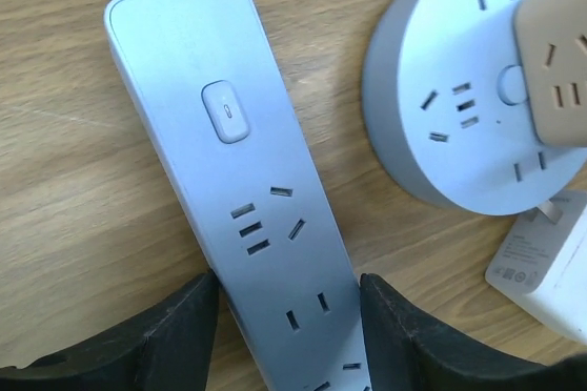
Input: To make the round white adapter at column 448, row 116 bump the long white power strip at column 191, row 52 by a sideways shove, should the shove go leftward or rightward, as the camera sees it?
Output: leftward
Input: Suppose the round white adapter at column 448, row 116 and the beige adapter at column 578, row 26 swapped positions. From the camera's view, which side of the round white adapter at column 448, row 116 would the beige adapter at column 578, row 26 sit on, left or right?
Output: left
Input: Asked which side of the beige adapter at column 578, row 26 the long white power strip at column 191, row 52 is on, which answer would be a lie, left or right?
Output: right
